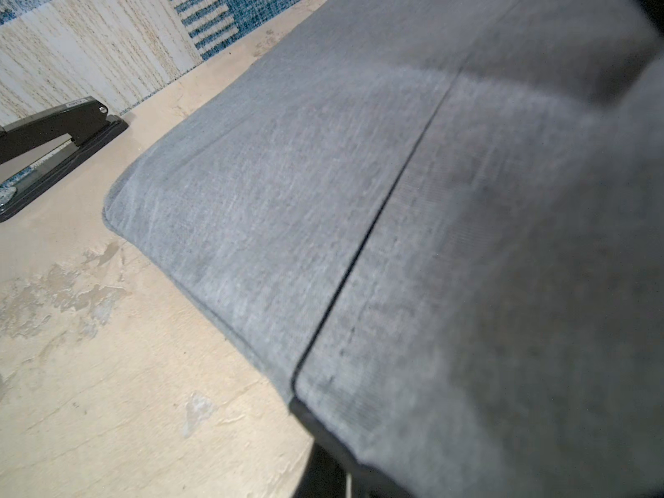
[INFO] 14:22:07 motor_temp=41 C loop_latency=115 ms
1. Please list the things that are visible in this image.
A grey fabric item with a dark seam, a black stapler, a worn pale surface and a blue and white patterned area are visible.
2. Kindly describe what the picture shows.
The picture shows a close view of a grey fabric item with a dark seam lying on a pale, worn surface, with a black stapler to the left and a patterned area in blue, white and beige behind.
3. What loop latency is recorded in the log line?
115 ms
4. Estimate how far from the lens the black stapler at (42, 146) is.
about 0.311 metres
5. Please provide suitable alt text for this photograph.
Grey fabric item on a scuffed, pale surface beside a black stapler.
